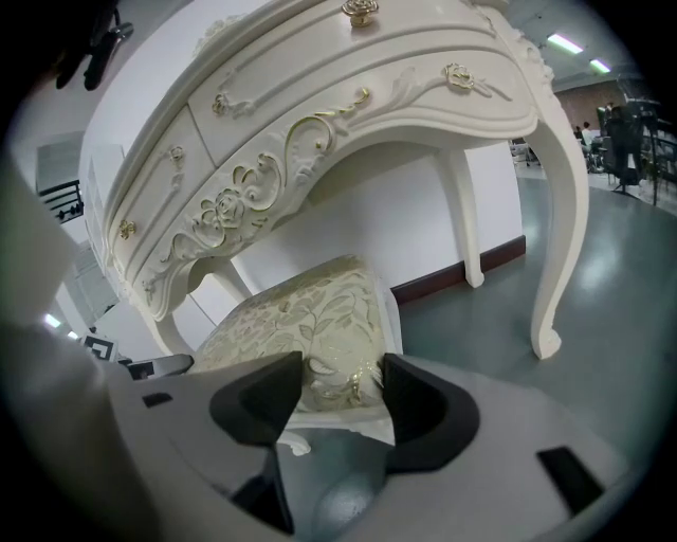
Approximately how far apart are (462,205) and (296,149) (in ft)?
1.707

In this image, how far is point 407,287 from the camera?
0.644 meters

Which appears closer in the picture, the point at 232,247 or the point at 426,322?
the point at 232,247

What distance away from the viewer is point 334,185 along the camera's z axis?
0.441 meters

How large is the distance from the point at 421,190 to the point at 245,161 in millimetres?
546

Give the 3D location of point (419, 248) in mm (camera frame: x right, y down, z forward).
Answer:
(302, -104, 576)

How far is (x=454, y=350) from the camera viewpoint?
406mm

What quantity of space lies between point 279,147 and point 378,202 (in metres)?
0.456

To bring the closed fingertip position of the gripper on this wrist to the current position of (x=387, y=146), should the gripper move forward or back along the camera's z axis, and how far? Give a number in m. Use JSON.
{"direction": "forward", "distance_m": 0.261}

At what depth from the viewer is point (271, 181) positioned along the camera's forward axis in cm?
12.8

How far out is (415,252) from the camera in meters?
0.585

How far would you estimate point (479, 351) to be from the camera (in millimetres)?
357

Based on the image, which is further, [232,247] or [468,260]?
[468,260]

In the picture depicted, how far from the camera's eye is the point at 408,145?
36.0 cm

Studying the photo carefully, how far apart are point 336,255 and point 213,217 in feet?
1.617

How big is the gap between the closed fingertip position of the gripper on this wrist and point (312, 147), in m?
0.163

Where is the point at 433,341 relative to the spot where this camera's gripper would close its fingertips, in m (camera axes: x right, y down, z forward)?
(0.317, 0.172, 0.365)

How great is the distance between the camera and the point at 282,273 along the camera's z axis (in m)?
0.675

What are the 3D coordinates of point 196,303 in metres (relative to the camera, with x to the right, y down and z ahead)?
(-0.986, 0.191, 0.848)

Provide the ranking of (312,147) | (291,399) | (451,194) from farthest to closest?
(451,194) > (312,147) > (291,399)

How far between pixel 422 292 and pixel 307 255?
20.22 inches

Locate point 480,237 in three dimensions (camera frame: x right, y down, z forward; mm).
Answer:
(562, -151, 513)

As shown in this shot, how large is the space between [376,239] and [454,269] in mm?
357

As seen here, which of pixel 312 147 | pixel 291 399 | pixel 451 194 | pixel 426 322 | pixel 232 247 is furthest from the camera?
pixel 426 322

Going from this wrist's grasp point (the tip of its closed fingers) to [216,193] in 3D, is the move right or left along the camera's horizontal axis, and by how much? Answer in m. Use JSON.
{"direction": "left", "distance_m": 0.127}

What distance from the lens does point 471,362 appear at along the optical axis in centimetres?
34.8

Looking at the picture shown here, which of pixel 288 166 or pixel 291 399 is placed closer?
pixel 291 399
